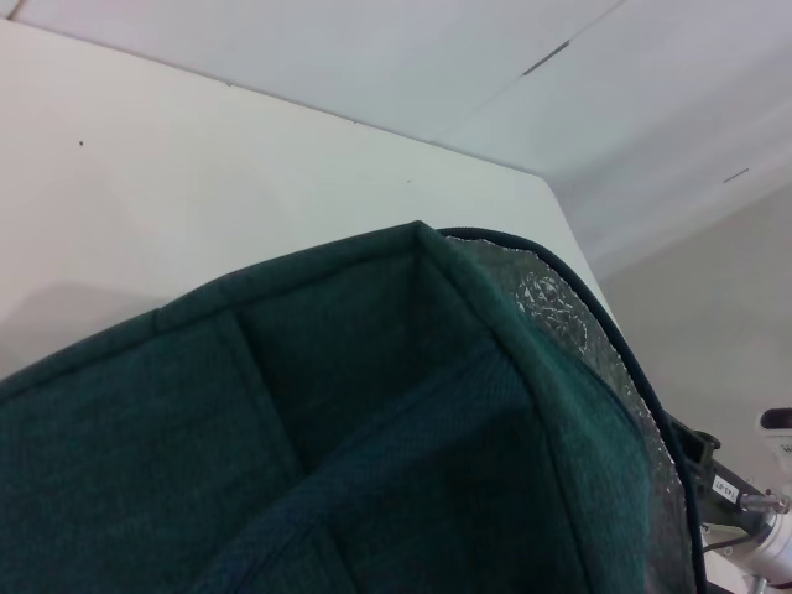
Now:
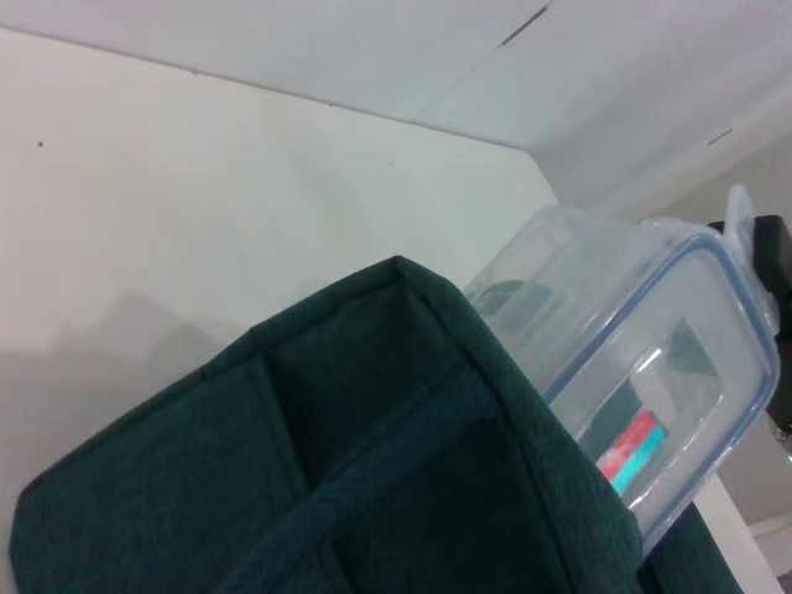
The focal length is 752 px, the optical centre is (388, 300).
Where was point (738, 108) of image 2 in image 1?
[758, 150]
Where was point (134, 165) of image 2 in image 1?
[163, 167]
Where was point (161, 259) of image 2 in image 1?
[182, 257]
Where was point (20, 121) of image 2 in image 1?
[60, 120]
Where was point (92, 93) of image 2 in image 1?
[129, 97]
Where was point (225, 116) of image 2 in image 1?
[253, 127]
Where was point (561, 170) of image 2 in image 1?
[578, 199]
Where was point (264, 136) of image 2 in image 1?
[288, 148]
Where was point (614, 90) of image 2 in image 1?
[634, 125]
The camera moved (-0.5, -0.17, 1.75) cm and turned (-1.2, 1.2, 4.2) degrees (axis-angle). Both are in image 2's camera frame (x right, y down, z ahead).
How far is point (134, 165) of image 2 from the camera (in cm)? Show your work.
Match in image 1: (163, 167)
Lens distortion: small
Corrected for the turn = (163, 167) rotated by (1.2, -1.2, -4.2) degrees = (135, 167)
Parallax in y = 167 - 165 = 2 px, too small to triangulate
Depth by eye ≈ 39.1 cm
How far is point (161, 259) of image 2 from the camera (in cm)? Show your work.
Match in image 1: (182, 257)
Lens distortion: small
Corrected for the turn = (182, 257) rotated by (1.2, -1.2, -4.2) degrees = (162, 257)
Parallax in y = 257 - 259 = -2 px, too small to triangulate
Depth by eye ≈ 37.2 cm
